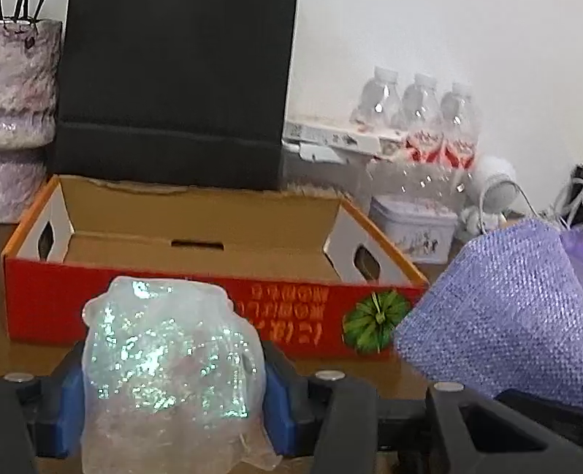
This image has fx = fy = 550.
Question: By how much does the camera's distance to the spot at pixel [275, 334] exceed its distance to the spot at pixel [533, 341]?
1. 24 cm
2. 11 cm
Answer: 1. 24 cm

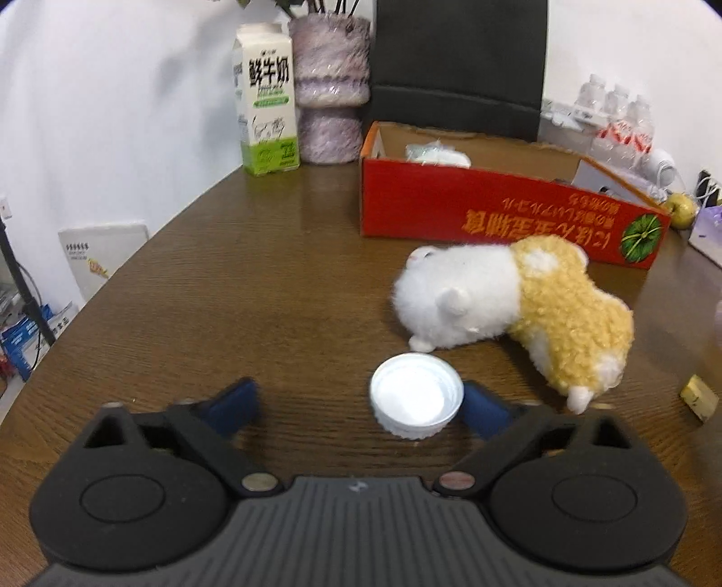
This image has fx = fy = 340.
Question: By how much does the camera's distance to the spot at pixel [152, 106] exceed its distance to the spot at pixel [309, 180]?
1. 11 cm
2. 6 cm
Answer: 1. 11 cm

